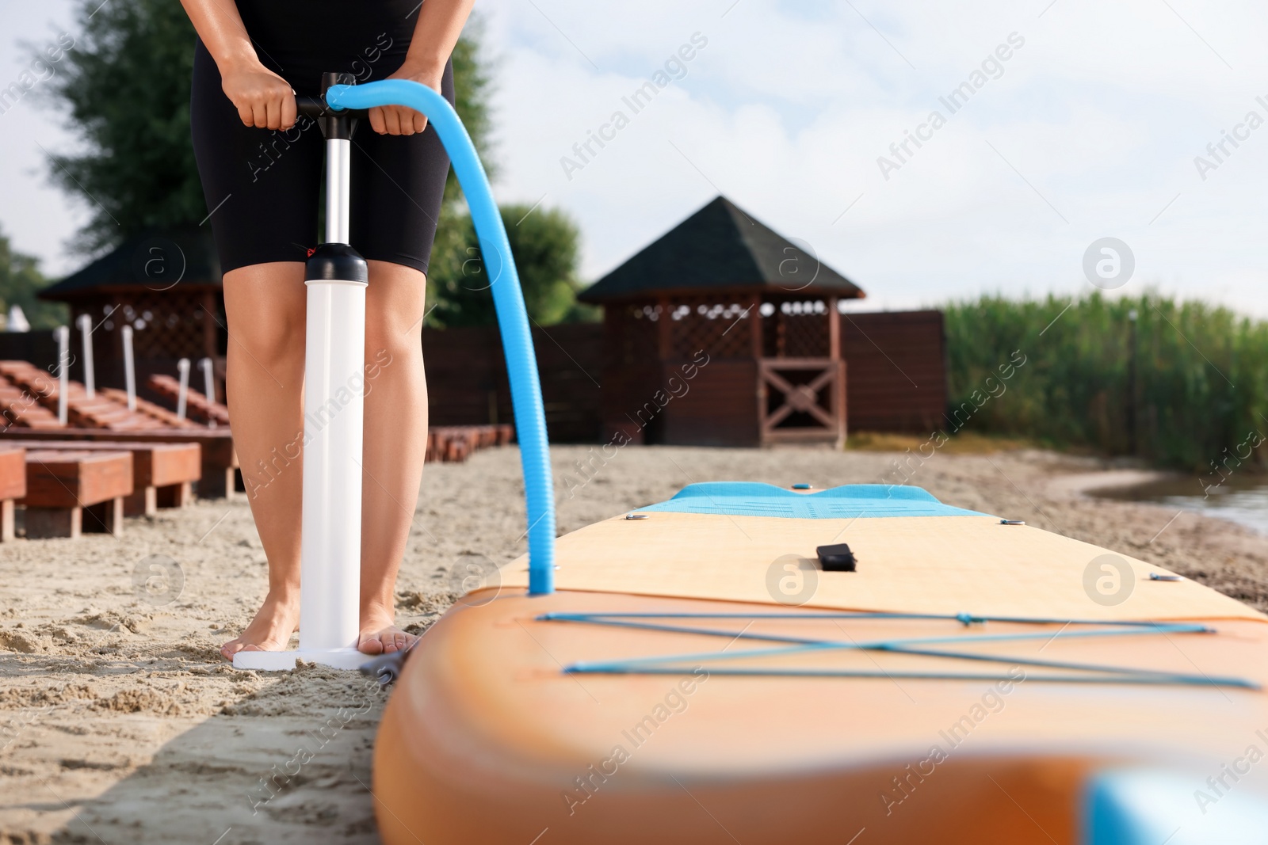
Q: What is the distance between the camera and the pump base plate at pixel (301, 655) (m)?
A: ~1.91 metres
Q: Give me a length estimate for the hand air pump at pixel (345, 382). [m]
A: ~0.89 metres
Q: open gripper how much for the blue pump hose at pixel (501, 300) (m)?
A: ~0.04 metres
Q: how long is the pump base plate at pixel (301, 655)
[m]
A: ~0.22 metres
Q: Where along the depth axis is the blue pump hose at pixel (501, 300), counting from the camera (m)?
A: ~1.67 metres
